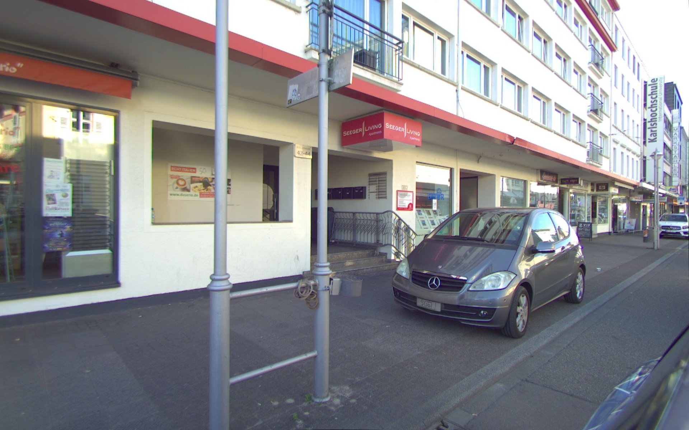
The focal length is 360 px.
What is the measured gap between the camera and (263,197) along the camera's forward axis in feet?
29.1

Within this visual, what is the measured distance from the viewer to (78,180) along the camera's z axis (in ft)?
16.0

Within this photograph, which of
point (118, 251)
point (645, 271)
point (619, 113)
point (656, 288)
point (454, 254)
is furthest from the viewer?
point (619, 113)

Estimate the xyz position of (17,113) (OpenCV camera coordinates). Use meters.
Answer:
(-8.35, -2.43, 9.23)

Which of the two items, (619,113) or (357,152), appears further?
(619,113)

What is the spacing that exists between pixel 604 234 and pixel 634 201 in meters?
11.3

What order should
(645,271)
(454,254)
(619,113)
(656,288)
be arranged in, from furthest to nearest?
(619,113), (645,271), (656,288), (454,254)

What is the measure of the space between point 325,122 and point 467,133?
7.31 meters

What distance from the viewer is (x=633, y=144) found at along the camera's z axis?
29.4 metres

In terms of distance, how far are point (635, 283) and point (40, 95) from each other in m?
11.0

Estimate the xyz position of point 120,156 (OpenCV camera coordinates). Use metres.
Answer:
(-3.07, -0.73, 4.99)

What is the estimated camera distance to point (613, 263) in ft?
34.4

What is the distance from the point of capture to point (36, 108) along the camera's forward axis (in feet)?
14.6

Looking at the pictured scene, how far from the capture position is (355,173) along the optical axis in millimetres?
10095

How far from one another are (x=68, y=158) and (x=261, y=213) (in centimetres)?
441

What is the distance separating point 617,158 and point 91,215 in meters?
33.1

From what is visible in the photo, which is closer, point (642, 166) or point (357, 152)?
point (357, 152)

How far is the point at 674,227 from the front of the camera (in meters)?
23.2

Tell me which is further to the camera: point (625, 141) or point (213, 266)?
point (625, 141)

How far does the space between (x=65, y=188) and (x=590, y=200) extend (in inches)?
976

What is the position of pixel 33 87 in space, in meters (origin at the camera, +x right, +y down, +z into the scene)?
(-3.76, -1.46, 4.38)

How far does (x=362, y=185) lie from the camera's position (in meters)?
9.67

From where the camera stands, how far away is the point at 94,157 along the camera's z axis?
5.02 meters
